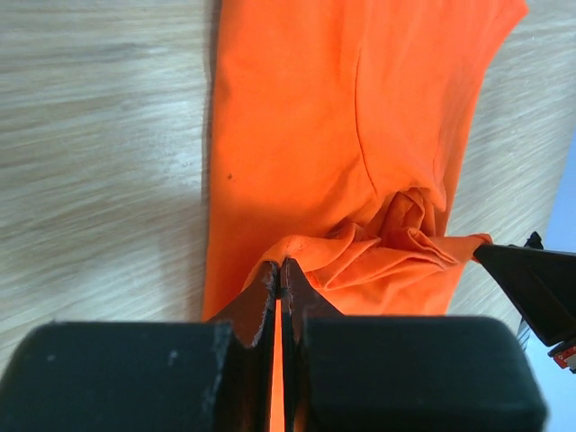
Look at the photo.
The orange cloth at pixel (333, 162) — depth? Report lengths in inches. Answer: 8
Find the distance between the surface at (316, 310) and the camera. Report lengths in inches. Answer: 3
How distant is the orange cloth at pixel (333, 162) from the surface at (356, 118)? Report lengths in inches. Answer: 1
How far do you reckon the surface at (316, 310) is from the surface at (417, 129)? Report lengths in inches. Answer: 7
